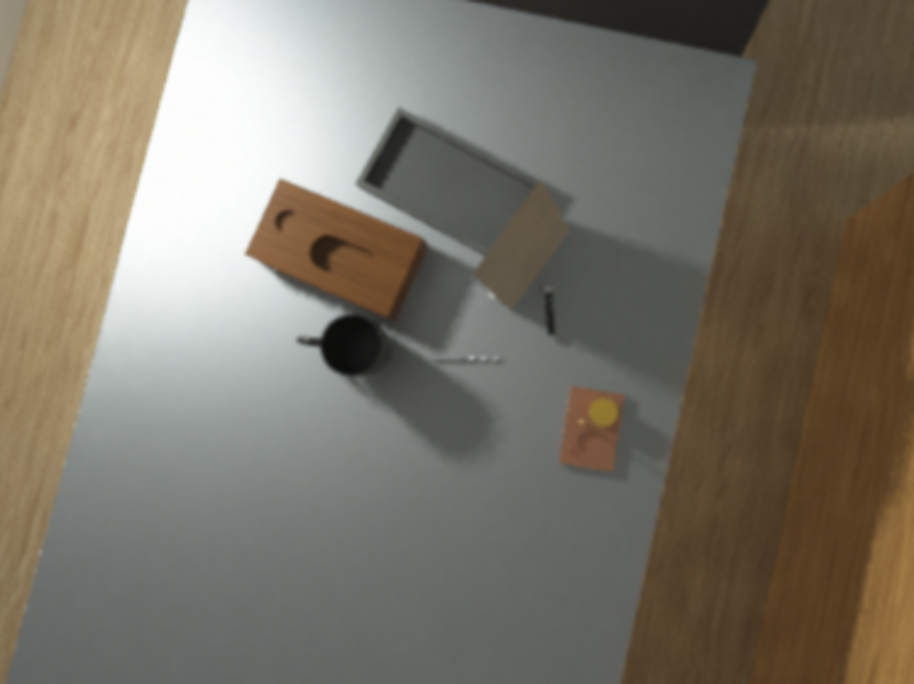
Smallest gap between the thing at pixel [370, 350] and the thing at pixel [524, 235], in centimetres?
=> 12.9
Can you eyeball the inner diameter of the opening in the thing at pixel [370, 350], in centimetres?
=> 7.1
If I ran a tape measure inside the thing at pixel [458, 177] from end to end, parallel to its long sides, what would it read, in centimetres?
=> 19.6
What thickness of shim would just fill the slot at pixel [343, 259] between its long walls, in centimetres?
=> 4.4
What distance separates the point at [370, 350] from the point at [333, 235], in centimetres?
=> 15.0
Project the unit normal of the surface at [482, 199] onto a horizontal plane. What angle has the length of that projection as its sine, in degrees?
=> 0
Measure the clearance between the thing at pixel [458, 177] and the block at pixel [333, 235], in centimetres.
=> 2.1
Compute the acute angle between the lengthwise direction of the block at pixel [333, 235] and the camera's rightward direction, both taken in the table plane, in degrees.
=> 24
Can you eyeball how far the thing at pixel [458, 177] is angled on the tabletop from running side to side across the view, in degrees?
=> 29
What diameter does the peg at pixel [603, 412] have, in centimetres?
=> 3.3
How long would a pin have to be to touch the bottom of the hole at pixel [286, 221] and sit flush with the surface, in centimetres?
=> 0.8
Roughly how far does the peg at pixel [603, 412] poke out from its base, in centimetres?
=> 2.8
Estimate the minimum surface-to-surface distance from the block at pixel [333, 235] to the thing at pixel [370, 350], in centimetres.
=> 1.2
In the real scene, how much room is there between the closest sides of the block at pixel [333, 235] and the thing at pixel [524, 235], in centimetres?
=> 9.3
